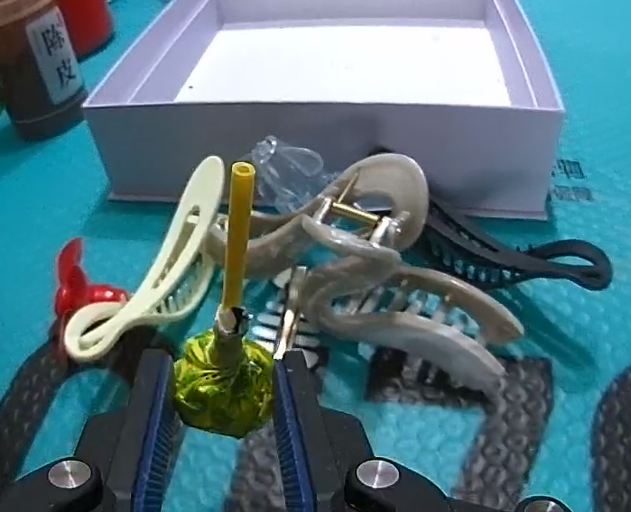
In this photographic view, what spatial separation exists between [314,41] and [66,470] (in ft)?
1.194

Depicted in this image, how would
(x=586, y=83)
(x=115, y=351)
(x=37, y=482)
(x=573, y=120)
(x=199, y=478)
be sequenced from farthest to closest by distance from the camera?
(x=586, y=83) → (x=573, y=120) → (x=115, y=351) → (x=199, y=478) → (x=37, y=482)

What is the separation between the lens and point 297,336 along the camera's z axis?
210mm

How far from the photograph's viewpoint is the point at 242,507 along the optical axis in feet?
0.548

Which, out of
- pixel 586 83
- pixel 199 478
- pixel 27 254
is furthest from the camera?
pixel 586 83

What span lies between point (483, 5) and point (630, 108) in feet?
0.468

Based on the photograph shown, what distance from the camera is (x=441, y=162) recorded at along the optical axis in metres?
0.235

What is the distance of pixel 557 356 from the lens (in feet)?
0.647

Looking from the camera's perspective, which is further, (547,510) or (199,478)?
(199,478)

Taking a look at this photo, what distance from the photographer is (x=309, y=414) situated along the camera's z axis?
0.098 metres

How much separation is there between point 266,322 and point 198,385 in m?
0.093

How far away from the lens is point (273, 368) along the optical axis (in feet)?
0.423

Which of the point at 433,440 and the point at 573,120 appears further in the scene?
the point at 573,120

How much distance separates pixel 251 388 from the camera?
0.405 ft

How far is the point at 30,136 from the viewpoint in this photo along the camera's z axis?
329mm

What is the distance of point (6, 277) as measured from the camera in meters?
0.245

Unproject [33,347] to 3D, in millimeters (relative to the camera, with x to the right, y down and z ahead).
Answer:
(-119, 41, 215)

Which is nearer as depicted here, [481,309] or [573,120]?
[481,309]

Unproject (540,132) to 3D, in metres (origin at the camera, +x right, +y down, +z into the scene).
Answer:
(0.096, -0.049, 0.217)

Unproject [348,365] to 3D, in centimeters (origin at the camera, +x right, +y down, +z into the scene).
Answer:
(1.3, 4.0, 20.3)

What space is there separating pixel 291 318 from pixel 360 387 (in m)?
0.037

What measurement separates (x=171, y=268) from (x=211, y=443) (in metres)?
0.072

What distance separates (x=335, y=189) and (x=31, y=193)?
19.8 centimetres
